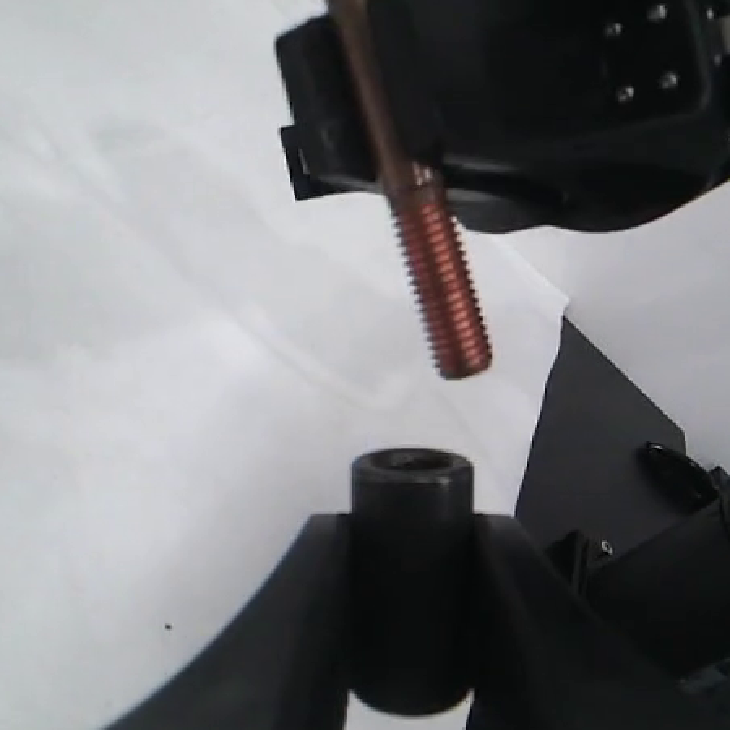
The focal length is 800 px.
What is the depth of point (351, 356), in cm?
43.6
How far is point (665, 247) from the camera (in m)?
0.658
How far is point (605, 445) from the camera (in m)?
0.579
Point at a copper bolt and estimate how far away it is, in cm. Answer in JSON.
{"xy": [430, 268], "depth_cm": 13.7}
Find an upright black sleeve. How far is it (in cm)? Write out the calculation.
Location: (409, 545)
Opposite edges: (411, 448), (411, 716)
Apparent span = 716 - 448 = 268 px
Actual span ≈ 3.6 cm
Distance from the camera = focal length · actual span / apparent span = 800 · 3.6 / 268 = 10.7 cm
